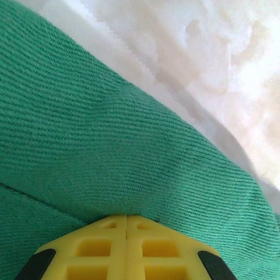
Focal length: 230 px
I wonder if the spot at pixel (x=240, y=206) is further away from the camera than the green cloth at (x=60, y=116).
Yes
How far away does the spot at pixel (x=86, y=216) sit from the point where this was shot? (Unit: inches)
3.3 in.
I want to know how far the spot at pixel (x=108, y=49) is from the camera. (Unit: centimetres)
It's about 7.8 cm away.
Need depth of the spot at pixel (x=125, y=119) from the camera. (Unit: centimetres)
Somewhere near 7.9 cm.
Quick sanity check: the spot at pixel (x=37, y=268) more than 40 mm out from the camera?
Yes
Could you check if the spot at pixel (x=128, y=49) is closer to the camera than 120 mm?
Yes
